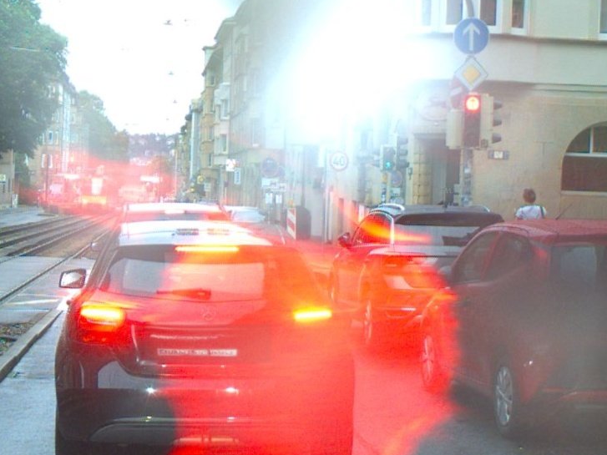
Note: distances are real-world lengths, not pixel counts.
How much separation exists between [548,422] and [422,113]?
26.1 metres

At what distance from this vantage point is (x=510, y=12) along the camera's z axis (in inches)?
1356

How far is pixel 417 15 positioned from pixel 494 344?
86.3ft

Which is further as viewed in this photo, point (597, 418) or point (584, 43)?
point (584, 43)

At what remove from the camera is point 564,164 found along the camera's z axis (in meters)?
39.9

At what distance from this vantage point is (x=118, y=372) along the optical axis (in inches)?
294

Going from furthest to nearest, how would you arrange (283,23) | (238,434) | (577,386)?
(283,23) > (577,386) > (238,434)

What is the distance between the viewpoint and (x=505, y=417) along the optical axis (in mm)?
9706

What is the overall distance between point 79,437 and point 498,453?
9.29 feet

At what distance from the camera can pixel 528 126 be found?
35.0 meters

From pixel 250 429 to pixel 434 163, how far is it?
1134 inches

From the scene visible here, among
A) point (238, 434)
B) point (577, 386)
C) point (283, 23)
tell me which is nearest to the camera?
point (238, 434)

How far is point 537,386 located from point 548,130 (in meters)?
26.5

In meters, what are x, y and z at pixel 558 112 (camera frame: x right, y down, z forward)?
(6.50, -2.81, 35.04)

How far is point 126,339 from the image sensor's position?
297 inches

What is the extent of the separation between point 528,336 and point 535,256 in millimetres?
633

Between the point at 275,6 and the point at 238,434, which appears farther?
the point at 275,6

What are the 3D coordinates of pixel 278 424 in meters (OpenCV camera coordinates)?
(-0.14, 1.05, 7.53)

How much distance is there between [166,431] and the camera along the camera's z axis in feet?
24.4

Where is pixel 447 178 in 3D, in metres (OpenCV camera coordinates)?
(4.17, -1.37, 39.57)

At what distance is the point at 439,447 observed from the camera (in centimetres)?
891

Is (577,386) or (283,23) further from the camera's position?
(283,23)

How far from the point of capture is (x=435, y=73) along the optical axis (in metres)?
34.7
